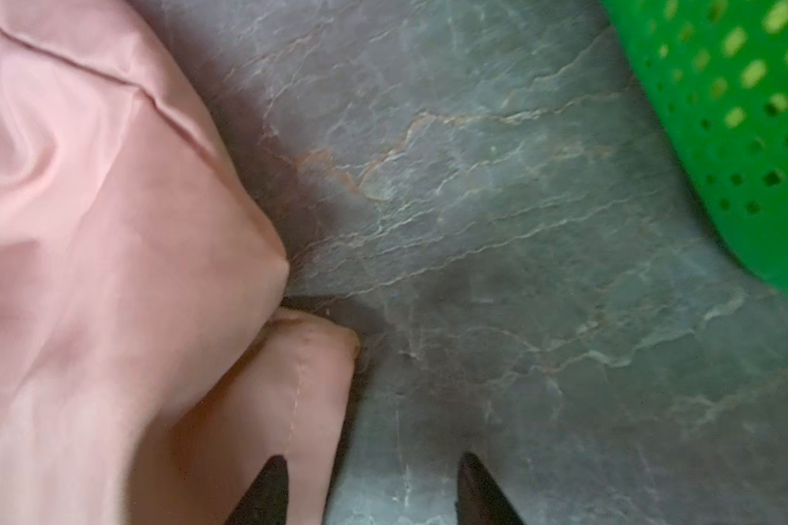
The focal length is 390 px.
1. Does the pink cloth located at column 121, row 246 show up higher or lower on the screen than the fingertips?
In the picture, the pink cloth located at column 121, row 246 appears higher than the fingertips.
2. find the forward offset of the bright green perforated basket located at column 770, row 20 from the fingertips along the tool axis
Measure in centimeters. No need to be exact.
Something like 2 cm.
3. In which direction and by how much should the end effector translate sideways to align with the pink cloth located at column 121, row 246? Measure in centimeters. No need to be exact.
7 cm left to line up with the pink cloth located at column 121, row 246.
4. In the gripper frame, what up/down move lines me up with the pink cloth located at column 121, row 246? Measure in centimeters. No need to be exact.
In the gripper frame, the vertical correction needed to align with the pink cloth located at column 121, row 246 is 4 cm up.
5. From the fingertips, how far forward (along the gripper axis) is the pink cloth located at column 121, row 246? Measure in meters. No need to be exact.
About 0.04 m, forward only.
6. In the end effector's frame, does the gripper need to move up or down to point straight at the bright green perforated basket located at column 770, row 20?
To aim directly at the bright green perforated basket located at column 770, row 20, the end effector must shift, in its own frame, up.
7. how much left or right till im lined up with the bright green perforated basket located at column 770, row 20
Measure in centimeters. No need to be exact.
It comes to 7 cm right.
